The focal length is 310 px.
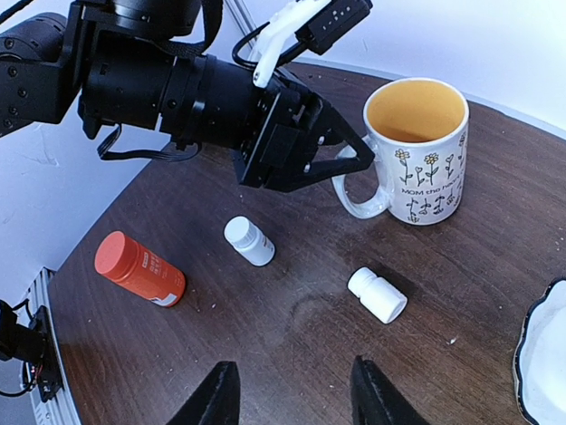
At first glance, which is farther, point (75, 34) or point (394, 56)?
point (394, 56)

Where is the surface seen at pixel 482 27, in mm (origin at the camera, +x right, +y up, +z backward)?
(246, 230, -278)

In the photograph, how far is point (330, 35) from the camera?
16.7 cm

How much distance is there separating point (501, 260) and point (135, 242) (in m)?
0.373

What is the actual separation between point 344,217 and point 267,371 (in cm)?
18.2

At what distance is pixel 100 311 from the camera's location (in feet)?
1.325

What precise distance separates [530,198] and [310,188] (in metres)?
0.260

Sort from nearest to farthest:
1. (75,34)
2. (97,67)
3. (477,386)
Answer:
1. (75,34)
2. (97,67)
3. (477,386)

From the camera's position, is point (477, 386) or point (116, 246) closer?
point (477, 386)

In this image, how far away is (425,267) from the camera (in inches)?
10.51

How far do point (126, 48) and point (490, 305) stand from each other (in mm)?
335

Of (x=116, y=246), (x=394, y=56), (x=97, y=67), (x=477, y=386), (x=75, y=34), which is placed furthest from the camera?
(x=394, y=56)

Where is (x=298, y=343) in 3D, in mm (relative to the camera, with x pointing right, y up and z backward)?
(14, -125, -276)

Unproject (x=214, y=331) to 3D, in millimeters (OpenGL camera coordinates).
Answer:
(-76, -131, -317)

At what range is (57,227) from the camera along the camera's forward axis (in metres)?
0.550

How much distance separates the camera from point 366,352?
247 mm

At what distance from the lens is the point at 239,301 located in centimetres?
32.6

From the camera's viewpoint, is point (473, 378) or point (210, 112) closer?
point (210, 112)

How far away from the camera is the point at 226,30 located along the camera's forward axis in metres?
0.611

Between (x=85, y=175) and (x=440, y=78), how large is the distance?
2.243ft

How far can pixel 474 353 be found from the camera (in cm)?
20.6

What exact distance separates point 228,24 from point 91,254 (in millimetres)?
567

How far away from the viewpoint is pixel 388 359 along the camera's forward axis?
236mm
